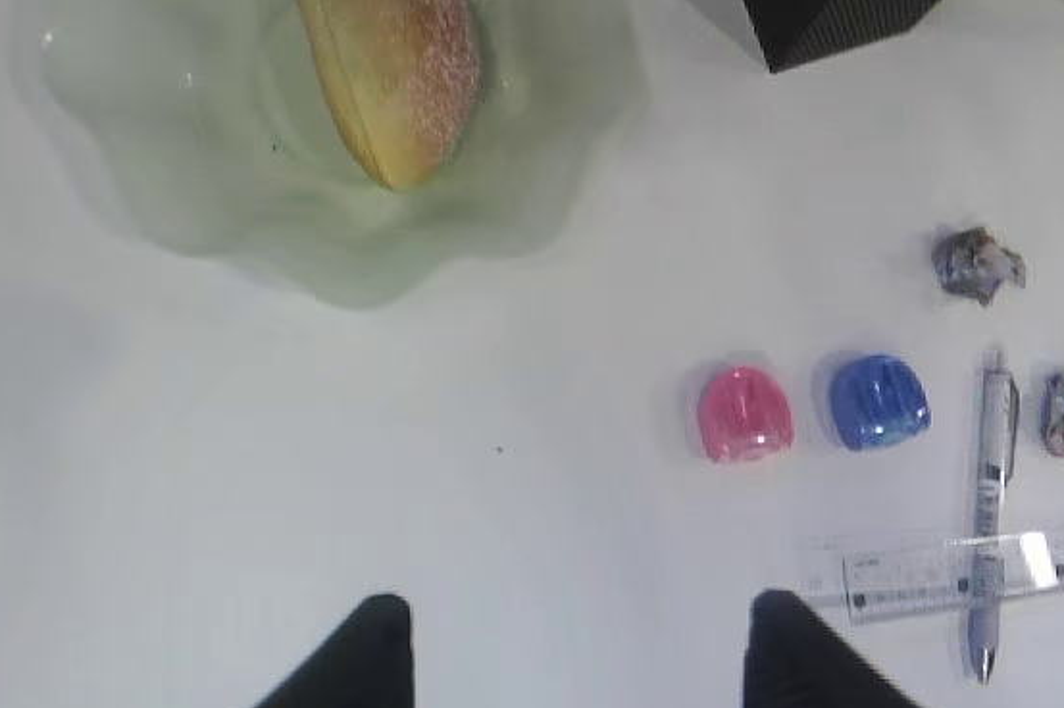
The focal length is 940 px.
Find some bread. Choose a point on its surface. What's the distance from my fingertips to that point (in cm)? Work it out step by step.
Where the fingertips would meet: at (580, 660), depth: about 12.0 cm
Bread: at (393, 43), depth: about 34.6 cm
Forward = object depth - fingertip depth = 34.6 - 12.0 = 22.6 cm
Right of the fingertips: about -6.4 cm
Down from the fingertips: about -16.5 cm
Straight-line distance = sqrt(forward^2 + right^2 + down^2) = sqrt(22.6^2 + (-6.4)^2 + (-16.5)^2) = 28.7 cm
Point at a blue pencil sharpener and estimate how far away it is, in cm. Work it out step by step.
Pixel: (880, 408)
Opposite edges: (833, 417), (923, 387)
Size in pixels = sqrt((923 - 833)^2 + (417 - 387)^2) = 95 px
Actual size: about 3.9 cm
Depth = focal length * actual size / size in pixels = 940 * 3.9 / 95 = 38.6 cm
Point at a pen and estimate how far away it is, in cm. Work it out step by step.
Pixel: (999, 404)
Opposite edges: (978, 679), (1004, 359)
Size in pixels = sqrt((1004 - 978)^2 + (679 - 359)^2) = 321 px
Actual size: about 14.0 cm
Depth = focal length * actual size / size in pixels = 940 * 14.0 / 321 = 41.0 cm
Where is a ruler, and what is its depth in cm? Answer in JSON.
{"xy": [901, 581], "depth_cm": 39.2}
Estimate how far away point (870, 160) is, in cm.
43.1
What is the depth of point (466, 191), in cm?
40.6
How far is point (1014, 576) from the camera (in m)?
0.412
